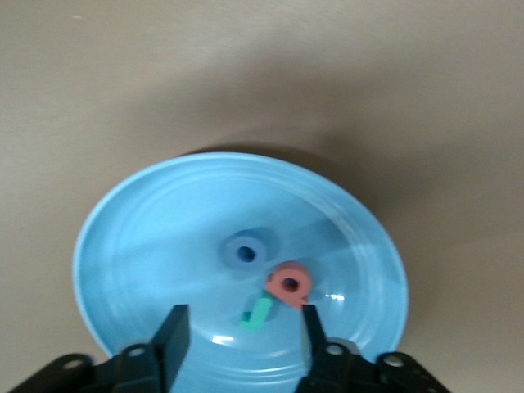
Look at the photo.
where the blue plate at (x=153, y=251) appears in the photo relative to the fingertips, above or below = above
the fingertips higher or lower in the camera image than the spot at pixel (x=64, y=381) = higher
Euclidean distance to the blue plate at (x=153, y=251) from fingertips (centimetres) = 7.4
